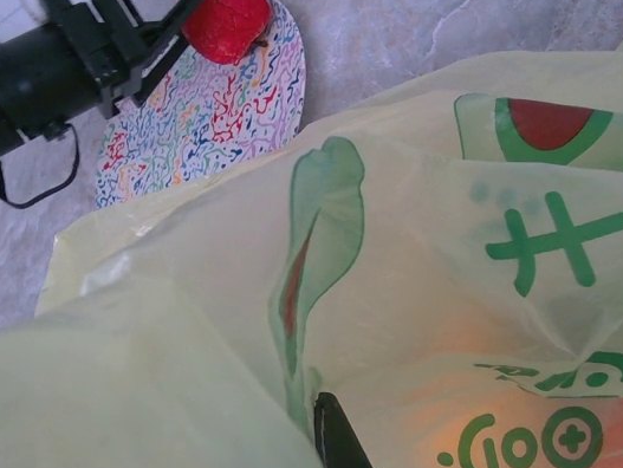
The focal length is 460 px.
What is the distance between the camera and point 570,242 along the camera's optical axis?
16.6 cm

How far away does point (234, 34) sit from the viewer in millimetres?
333

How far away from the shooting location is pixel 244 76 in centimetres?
37.0

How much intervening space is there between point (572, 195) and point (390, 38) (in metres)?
0.18

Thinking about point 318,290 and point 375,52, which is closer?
point 318,290

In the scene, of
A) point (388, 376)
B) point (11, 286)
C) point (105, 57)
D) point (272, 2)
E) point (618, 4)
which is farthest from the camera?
point (11, 286)

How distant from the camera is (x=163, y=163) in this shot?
0.41 meters

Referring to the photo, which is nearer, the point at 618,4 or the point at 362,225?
the point at 362,225

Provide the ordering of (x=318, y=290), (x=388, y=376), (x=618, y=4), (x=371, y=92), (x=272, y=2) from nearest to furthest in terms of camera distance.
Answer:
(x=318, y=290) < (x=388, y=376) < (x=618, y=4) < (x=371, y=92) < (x=272, y=2)

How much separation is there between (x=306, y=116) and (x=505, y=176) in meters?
0.18

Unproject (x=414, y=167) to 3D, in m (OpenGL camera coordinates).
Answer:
(0.040, 0.026, -0.180)

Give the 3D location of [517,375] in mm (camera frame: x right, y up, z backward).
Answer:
(81, -56, -181)

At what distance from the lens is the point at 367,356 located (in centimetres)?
16.8

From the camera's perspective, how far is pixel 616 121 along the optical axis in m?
0.19

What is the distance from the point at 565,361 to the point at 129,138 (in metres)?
0.41

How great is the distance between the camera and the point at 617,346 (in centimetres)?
16.8

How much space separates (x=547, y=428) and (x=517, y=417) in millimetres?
12

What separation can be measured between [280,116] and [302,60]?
4.0 centimetres

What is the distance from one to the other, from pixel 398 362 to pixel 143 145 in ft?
1.13

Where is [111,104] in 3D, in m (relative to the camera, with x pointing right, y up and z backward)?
(-0.137, 0.089, -0.317)

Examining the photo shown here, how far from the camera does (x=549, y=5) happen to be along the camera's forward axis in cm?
24.6

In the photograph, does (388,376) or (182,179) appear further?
(182,179)

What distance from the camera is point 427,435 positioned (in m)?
0.18
